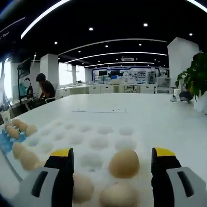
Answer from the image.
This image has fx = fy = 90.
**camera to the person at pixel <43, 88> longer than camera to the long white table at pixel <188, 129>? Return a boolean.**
true

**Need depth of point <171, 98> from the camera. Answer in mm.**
542 mm

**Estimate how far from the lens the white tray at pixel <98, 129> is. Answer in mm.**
217 mm

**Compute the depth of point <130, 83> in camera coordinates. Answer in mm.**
2726 mm

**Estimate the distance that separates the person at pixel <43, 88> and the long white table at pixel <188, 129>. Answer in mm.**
2304 mm

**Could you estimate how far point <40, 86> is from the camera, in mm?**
1712 mm

